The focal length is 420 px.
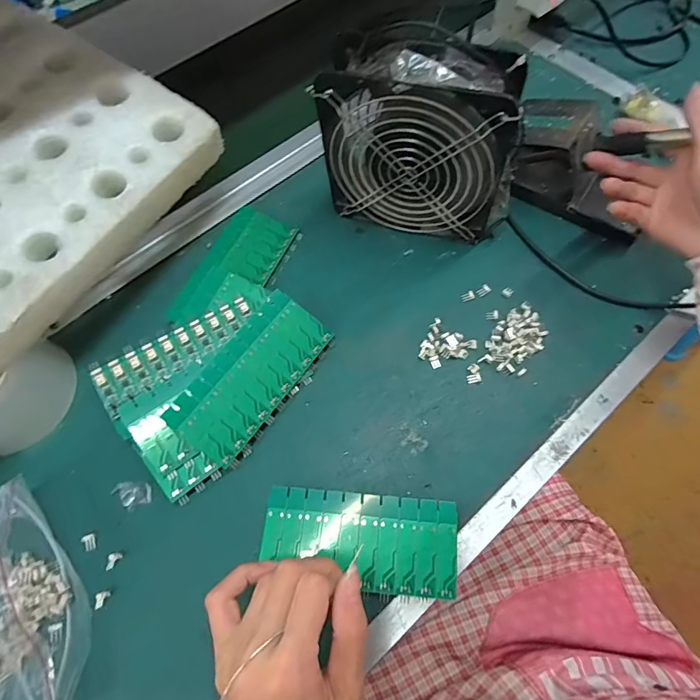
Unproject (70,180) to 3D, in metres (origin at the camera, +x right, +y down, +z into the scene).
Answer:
(-0.222, -0.136, 0.347)

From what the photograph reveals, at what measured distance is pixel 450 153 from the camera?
319mm

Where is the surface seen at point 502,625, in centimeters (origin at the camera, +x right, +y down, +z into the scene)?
(14.6, 26.3, 39.2)

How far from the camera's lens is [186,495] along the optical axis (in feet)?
1.071

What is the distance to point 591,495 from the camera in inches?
39.73

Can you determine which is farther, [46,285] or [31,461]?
[31,461]

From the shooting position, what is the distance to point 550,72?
1.611ft

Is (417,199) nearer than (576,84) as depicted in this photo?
Yes

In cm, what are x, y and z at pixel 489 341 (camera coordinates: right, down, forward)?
(12.2, -0.7, 35.9)

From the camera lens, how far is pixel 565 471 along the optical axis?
104.0 centimetres

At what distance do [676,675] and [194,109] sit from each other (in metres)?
0.645

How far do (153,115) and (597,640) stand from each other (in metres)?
0.611

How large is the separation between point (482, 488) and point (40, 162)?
0.437m

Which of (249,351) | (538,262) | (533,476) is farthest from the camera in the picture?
(538,262)

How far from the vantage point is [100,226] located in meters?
0.331

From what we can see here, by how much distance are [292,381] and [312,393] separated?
20 mm

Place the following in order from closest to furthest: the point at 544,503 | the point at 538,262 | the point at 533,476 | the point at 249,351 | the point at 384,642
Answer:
1. the point at 384,642
2. the point at 533,476
3. the point at 249,351
4. the point at 538,262
5. the point at 544,503

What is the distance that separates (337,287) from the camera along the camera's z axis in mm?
395

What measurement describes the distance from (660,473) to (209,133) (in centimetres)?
118.0

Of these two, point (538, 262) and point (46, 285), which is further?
point (538, 262)

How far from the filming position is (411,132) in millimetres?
316

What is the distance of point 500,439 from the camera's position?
0.328 meters

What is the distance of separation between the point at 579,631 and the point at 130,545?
15.62 inches
